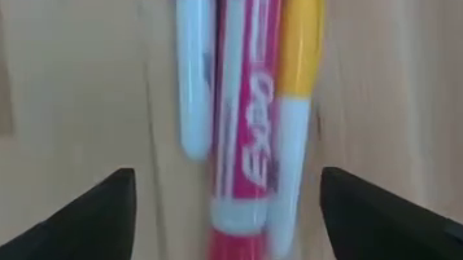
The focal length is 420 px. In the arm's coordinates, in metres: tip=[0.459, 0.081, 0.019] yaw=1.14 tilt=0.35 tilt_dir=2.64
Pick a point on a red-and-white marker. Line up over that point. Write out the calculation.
Red-and-white marker: pixel (241, 133)
Where the gripper would land: (224, 174)
Error right in the image ≈ 0.004 m
Error up in the image ≈ 0.012 m
Image right, in the arm's axes = (cos(yaw), sin(yaw)) = (cos(1.14), sin(1.14)) = (0.418, 0.909)
Image up, in the arm's axes = (-sin(yaw), cos(yaw)) = (-0.909, 0.418)
Move = error right · image right + error up · image up = 0.004 · (0.418, 0.909) + 0.012 · (-0.909, 0.418) = (-0.009, 0.009) m
New position = tip + move = (0.459, 0.081) + (-0.009, 0.009) = (0.450, 0.090) m
Distance to move = √((-0.009)² + 0.009²) = 0.013 m
Lined up already (within 0.02 m)? 0.013 < 0.02, so yes
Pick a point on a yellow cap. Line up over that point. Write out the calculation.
Yellow cap: pixel (293, 96)
Where the gripper would land: (224, 174)
Error right in the image ≈ 0.020 m
Error up in the image ≈ 0.023 m
Image right, in the arm's axes = (cos(yaw), sin(yaw)) = (cos(1.14), sin(1.14)) = (0.418, 0.909)
Image up, in the arm's axes = (-sin(yaw), cos(yaw)) = (-0.909, 0.418)
Move = error right · image right + error up · image up = 0.020 · (0.418, 0.909) + 0.023 · (-0.909, 0.418) = (-0.013, 0.028) m
New position = tip + move = (0.459, 0.081) + (-0.013, 0.028) = (0.446, 0.109) m
Distance to move = √((-0.013)² + 0.028²) = 0.031 m
Lined up already (within 0.02 m)? 0.031 ≥ 0.02, so no
